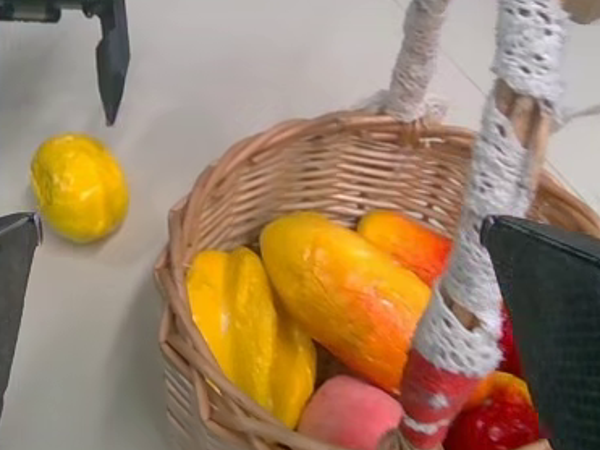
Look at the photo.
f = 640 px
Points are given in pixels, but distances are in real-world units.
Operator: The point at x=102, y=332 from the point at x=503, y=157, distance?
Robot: 0.250 meters
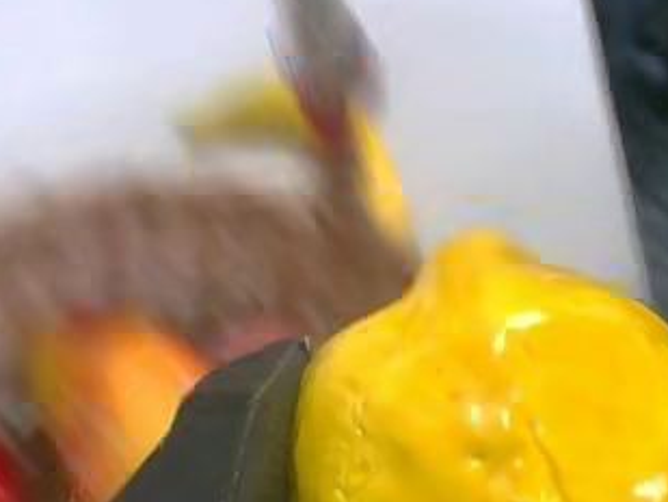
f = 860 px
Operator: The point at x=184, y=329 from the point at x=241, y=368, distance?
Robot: 0.229 meters
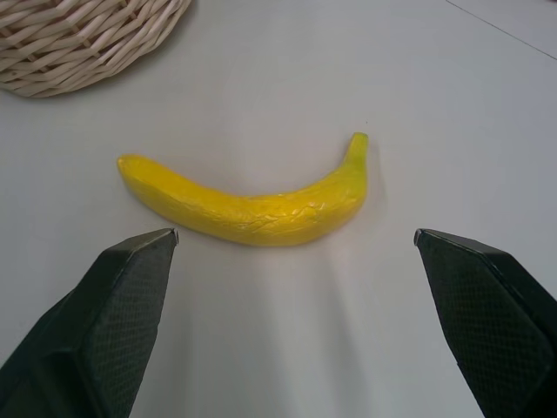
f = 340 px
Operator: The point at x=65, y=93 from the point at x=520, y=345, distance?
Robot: 0.281 meters
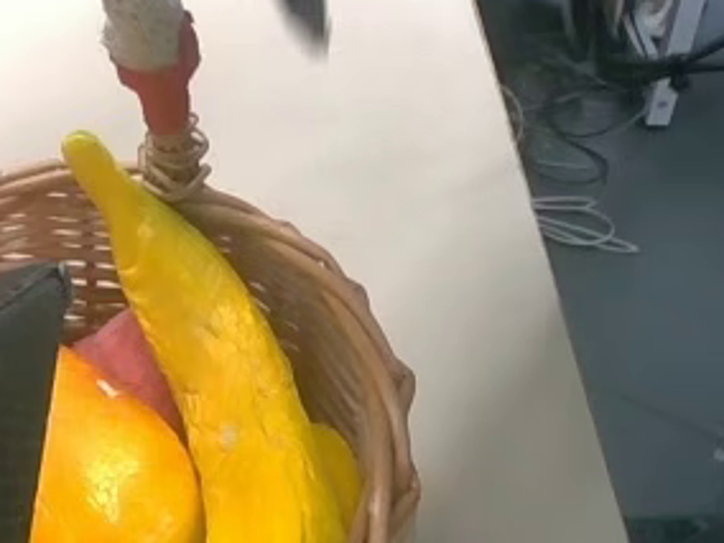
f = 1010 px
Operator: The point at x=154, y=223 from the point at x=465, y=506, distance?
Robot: 0.150 meters
